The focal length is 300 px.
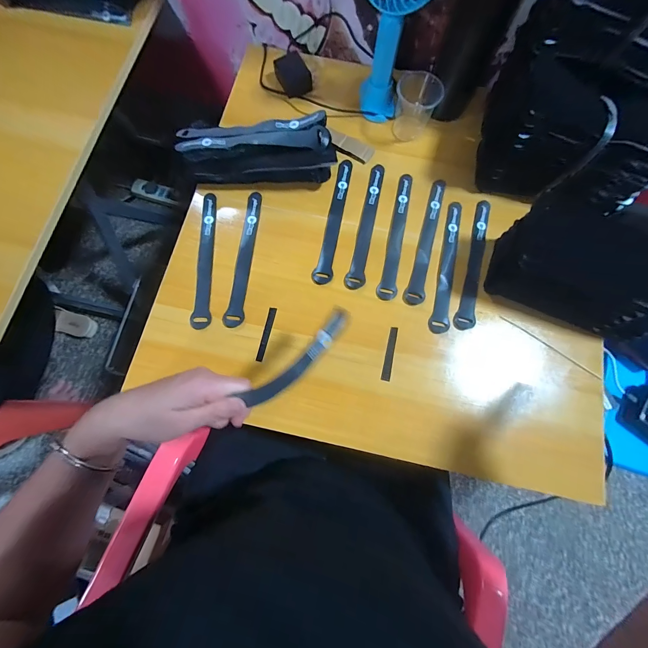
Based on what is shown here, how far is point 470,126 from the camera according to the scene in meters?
0.508

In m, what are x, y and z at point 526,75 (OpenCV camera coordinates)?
(0.264, -0.324, 0.388)

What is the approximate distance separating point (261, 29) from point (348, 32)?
16.5 cm

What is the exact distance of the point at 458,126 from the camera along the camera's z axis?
50.9 cm

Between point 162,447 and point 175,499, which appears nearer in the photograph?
point 162,447

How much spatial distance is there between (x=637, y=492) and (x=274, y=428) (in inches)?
45.93

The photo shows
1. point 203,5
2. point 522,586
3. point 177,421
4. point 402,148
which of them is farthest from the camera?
point 522,586

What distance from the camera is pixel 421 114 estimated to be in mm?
478

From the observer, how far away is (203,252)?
1.393 feet

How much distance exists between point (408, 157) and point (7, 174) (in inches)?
36.77

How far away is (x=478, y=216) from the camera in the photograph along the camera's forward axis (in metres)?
0.451

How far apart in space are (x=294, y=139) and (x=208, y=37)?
44.4 centimetres

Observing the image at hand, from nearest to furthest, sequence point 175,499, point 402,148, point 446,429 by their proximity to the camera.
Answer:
point 446,429 → point 175,499 → point 402,148

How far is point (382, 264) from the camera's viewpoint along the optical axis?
423 mm

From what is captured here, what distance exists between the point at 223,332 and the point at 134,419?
0.164 metres

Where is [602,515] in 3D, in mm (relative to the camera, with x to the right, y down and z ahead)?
(817, 562, 874)

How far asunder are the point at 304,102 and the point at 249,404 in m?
0.520

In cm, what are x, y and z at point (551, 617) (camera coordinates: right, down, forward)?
(63.5, 81.9, 83.1)

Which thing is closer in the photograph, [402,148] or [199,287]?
[199,287]

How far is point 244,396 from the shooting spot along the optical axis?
0.262 m

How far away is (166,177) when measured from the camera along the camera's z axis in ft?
3.504

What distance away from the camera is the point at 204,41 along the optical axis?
61.9 centimetres
